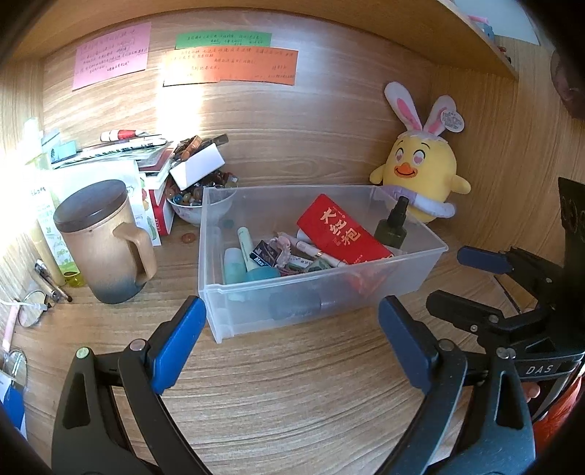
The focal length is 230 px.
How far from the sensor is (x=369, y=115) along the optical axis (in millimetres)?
373

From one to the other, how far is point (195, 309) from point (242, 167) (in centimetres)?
31.1

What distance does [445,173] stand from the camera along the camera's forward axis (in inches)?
12.23

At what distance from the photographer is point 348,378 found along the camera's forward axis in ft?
0.543

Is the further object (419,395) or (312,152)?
(312,152)

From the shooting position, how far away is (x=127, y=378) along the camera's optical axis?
4.8cm

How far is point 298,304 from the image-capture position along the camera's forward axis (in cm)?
18.3

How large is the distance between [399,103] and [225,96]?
31.5 centimetres

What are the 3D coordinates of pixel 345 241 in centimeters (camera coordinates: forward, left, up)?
(25.5, -6.1, -0.5)

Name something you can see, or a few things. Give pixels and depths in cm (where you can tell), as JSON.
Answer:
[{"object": "pale green tube", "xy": [245, 242], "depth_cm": 27.2}, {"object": "wood-grain back wall", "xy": [292, 139], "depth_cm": 36.4}, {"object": "dark green spray bottle", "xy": [393, 227], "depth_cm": 26.5}, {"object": "tan lidded ceramic mug", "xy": [102, 240], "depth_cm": 14.6}, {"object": "clear plastic bin", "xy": [322, 292]}, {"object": "red printed packet", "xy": [342, 230], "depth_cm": 26.2}]

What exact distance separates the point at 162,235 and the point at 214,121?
193 millimetres

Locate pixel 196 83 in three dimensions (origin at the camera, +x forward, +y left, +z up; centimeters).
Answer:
(25.8, 14.6, 23.1)

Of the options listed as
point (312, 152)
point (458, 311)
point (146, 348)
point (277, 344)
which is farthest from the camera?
point (312, 152)

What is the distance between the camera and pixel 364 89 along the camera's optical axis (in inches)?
13.29

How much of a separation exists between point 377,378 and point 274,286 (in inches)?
5.12

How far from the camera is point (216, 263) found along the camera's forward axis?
0.241 m

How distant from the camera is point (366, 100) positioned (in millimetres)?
352

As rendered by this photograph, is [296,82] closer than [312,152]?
Yes
